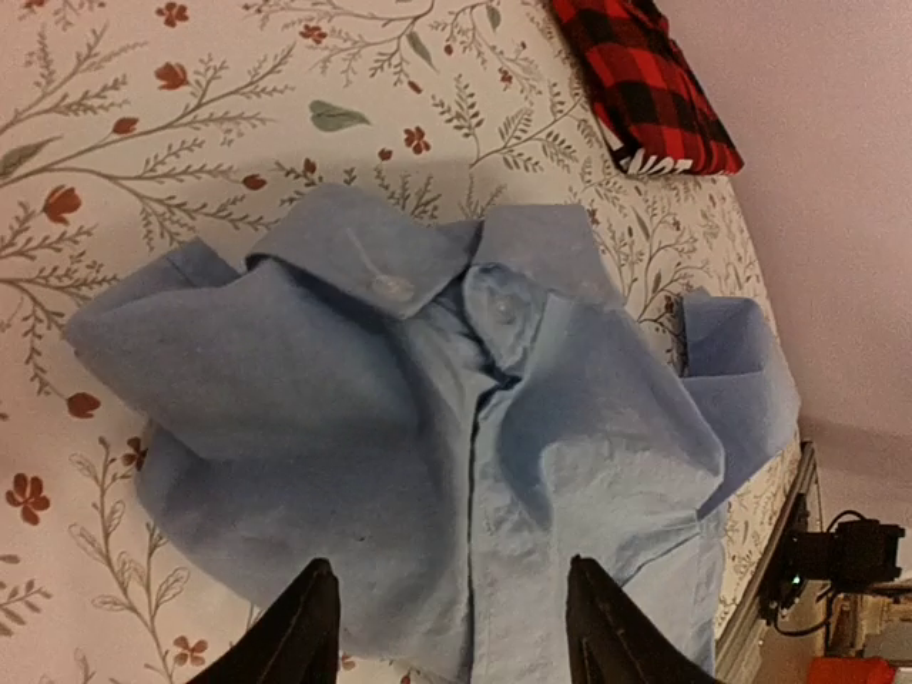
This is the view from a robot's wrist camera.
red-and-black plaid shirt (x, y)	column 641, row 86
